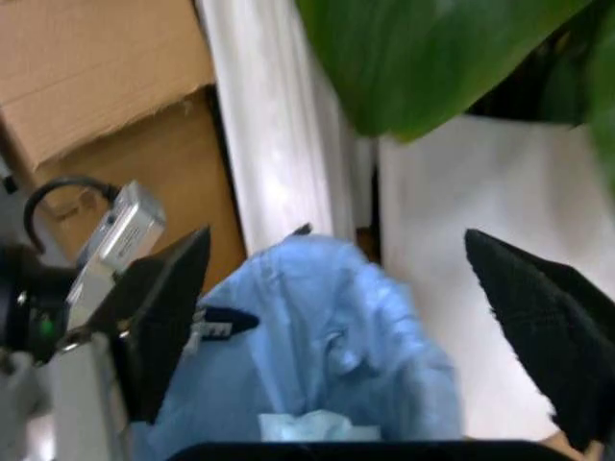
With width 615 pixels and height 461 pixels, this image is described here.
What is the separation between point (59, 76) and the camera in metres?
0.511

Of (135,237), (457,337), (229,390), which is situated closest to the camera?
(135,237)

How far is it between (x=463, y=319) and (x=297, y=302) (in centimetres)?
29.4

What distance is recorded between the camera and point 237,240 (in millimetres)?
894

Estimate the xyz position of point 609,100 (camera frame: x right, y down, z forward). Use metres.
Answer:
(0.214, -0.069, 0.214)

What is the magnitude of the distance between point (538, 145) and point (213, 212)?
0.697m

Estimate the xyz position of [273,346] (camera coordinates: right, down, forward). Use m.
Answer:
(-0.031, 0.089, 0.326)

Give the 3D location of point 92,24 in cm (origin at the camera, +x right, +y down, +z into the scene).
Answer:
(-36.6, -27.3, 53.9)

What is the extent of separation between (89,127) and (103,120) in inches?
0.90

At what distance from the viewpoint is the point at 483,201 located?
1.222ft

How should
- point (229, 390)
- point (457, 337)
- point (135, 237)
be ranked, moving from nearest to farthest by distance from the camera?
point (135, 237), point (229, 390), point (457, 337)

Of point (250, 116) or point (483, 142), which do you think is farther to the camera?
point (250, 116)

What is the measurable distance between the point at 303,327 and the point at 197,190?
54.6cm

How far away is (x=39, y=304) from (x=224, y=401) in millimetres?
171

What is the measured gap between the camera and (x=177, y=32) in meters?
0.620

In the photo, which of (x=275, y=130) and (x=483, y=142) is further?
(x=275, y=130)

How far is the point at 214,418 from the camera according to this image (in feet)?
1.026

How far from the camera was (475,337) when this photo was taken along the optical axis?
0.462 metres

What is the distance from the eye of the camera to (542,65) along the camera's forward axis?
28.1 cm

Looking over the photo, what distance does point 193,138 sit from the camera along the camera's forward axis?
0.727m

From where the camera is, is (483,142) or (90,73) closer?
(483,142)

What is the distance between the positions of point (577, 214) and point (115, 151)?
28.53 inches

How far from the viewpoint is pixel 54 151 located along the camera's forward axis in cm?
51.0
